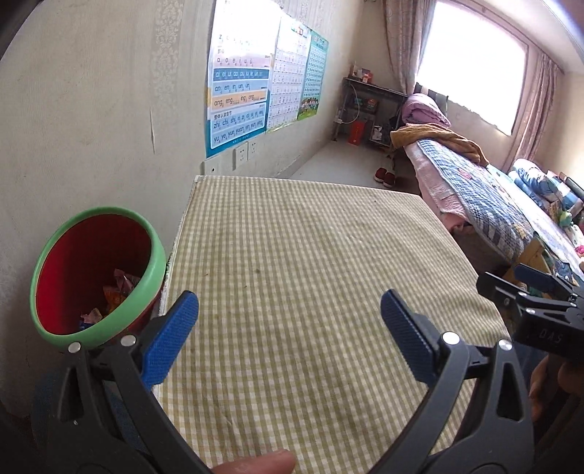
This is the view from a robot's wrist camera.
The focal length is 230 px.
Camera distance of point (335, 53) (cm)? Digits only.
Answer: 139.2
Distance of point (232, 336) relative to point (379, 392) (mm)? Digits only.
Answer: 168
